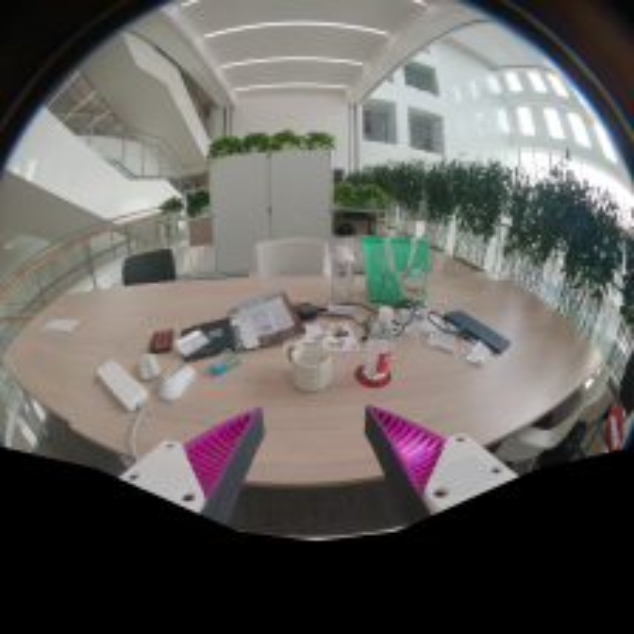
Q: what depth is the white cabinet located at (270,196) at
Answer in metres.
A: roughly 2.793 metres
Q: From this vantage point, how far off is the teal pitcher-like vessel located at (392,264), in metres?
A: roughly 0.862 metres
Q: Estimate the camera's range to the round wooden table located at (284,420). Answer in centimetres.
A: roughly 45.7 centimetres
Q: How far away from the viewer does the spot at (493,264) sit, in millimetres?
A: roughly 2539 millimetres
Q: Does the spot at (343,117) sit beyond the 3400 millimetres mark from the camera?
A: yep
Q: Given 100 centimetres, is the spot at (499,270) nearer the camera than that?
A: nope
